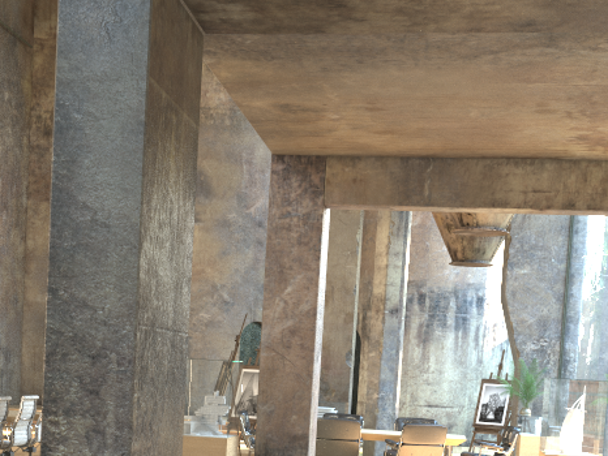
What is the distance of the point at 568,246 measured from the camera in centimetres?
1906

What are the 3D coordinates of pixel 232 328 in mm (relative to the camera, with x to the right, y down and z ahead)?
(-1643, 2316, 26881)

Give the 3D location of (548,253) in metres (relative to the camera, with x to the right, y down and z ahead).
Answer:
(3.91, 0.44, 19.08)

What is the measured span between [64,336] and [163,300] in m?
0.64

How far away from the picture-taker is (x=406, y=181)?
12984mm

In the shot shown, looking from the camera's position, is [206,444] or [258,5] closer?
[258,5]

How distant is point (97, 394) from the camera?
5258mm

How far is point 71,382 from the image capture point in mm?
5278

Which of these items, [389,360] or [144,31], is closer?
[144,31]

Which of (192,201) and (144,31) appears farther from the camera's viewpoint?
(192,201)

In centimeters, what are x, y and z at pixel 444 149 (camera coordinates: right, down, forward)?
(144, -78, 1252)

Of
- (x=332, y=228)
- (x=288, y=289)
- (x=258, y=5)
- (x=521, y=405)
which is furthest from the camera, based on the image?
(x=332, y=228)

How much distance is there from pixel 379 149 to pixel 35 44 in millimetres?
17530

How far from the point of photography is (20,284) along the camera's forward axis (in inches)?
1074

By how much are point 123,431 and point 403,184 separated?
811 centimetres

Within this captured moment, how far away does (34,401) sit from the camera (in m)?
13.2

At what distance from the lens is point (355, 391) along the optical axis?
87.8 ft

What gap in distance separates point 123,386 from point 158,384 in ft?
1.57

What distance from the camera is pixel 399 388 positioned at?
2351 cm

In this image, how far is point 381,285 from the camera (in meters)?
19.0

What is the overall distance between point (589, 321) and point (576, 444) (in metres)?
24.3

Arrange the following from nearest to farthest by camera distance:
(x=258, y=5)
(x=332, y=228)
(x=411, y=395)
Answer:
1. (x=258, y=5)
2. (x=332, y=228)
3. (x=411, y=395)

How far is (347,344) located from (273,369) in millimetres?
6967
